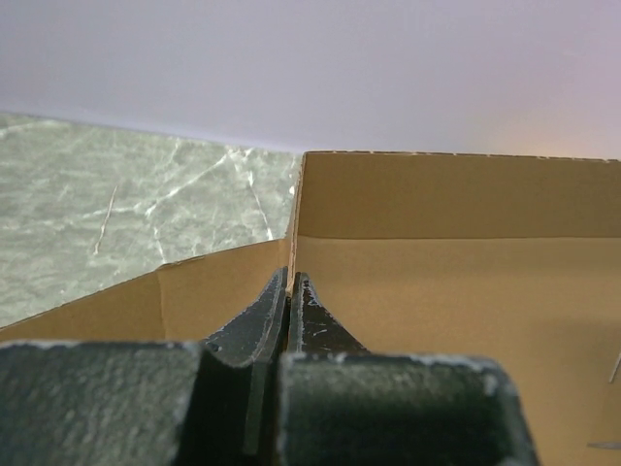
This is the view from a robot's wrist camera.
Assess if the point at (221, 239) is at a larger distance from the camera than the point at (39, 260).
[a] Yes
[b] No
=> [a]
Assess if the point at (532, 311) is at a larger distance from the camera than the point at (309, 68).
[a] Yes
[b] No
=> [b]
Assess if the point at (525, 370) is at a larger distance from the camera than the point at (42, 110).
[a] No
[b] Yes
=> [a]
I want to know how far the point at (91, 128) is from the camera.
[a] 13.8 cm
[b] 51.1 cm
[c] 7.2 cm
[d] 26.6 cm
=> [b]
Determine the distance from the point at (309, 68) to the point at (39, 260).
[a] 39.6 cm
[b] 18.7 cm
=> [a]
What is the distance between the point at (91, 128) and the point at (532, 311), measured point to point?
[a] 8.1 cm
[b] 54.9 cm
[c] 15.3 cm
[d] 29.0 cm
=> [b]
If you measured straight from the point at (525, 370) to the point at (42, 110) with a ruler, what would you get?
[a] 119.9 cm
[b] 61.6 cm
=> [b]
